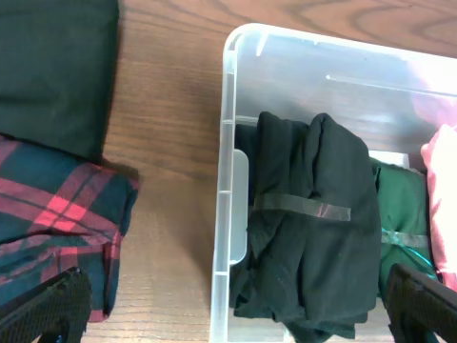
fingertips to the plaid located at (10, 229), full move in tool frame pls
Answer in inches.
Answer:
Left: 6.9 inches, then down: 3.0 inches, then forward: 5.1 inches.
